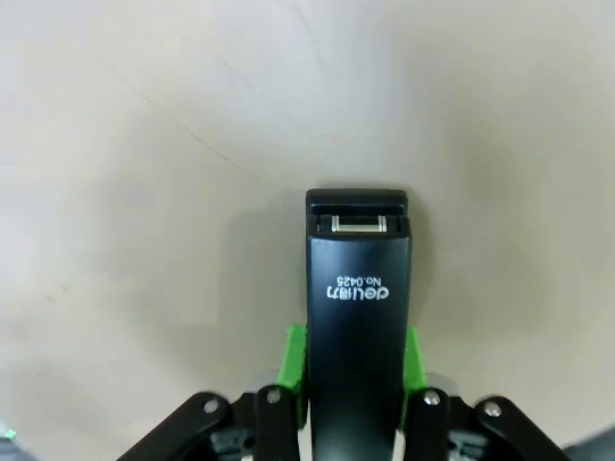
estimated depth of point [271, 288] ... 6.8 inches
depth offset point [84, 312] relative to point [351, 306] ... 3.7 inches
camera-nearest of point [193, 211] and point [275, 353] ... point [193, 211]
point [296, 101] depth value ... 5.4 inches
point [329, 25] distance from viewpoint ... 4.9 inches
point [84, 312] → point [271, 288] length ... 4.5 inches
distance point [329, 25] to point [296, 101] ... 1.1 inches
